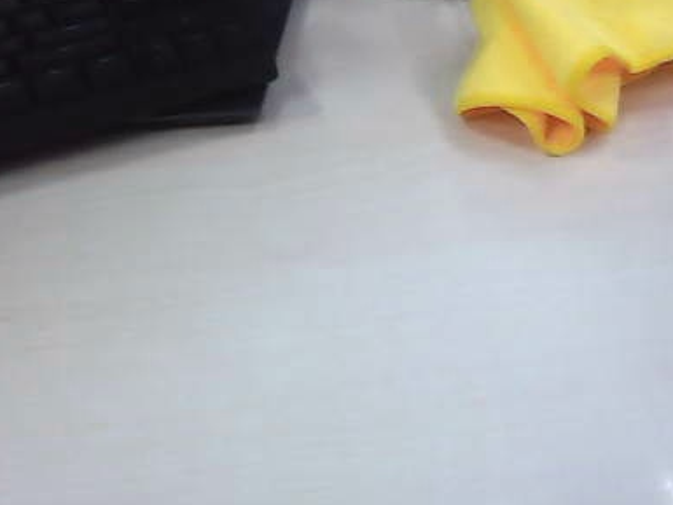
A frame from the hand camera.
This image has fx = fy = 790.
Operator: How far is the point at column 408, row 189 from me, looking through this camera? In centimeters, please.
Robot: 36.2 cm
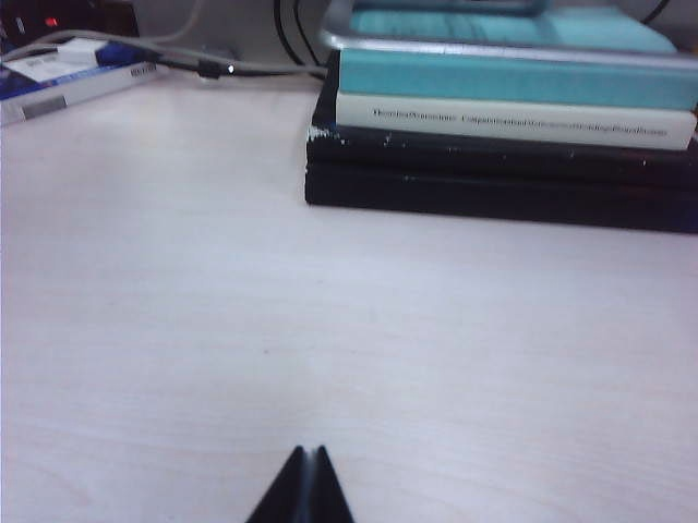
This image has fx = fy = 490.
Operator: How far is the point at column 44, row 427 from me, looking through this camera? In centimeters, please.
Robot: 22.0 cm
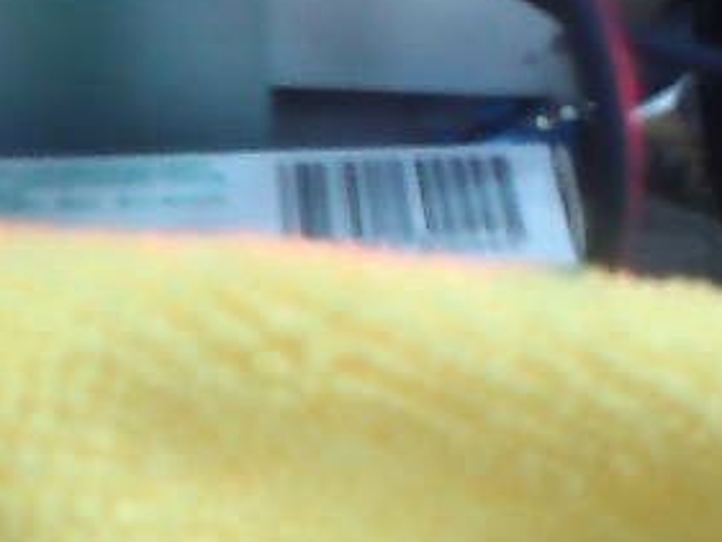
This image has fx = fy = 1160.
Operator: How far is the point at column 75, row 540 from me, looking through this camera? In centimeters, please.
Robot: 7.2 cm
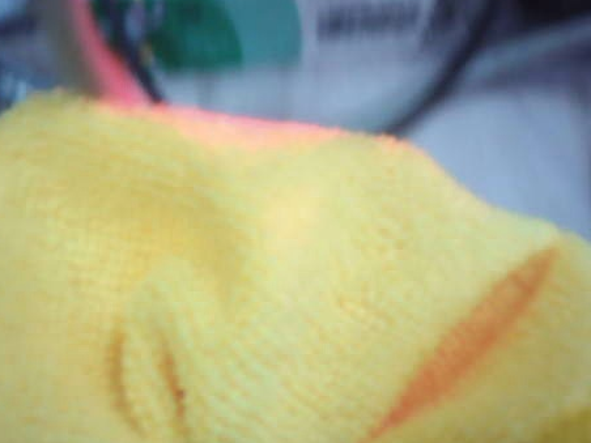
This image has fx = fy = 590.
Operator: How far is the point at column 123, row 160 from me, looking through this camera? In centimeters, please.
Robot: 9.1 cm
